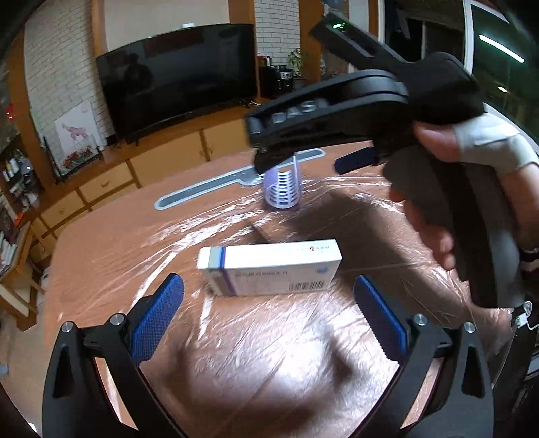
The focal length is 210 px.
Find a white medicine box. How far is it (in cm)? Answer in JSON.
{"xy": [270, 270], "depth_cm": 12.9}
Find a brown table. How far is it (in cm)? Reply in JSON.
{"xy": [101, 256], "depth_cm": 18.3}
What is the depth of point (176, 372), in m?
0.11
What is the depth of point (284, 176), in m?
0.22
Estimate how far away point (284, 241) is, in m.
0.19
